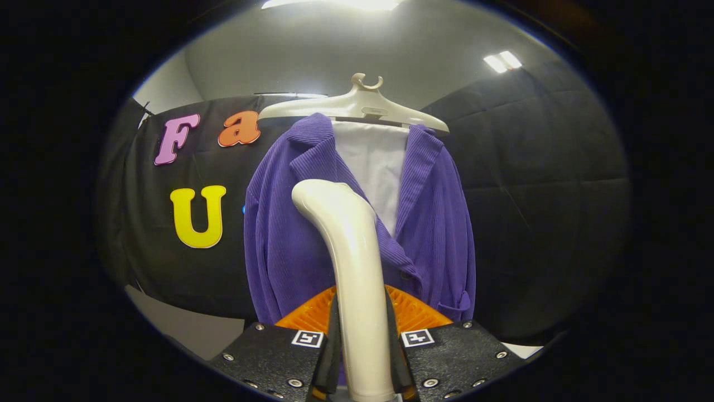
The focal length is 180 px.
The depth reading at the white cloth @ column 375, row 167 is 27.5 centimeters.
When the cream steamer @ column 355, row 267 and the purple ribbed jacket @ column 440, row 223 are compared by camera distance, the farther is the purple ribbed jacket.
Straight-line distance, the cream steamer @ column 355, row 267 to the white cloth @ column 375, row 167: 20.0 centimeters.
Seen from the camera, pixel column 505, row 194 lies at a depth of 53.4 centimeters.
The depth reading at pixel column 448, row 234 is 27.8 centimeters.
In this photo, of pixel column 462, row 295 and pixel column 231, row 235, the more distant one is pixel column 231, row 235.
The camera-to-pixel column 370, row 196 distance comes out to 26.5 centimeters.
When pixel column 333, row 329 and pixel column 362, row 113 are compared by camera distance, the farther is pixel column 362, row 113.
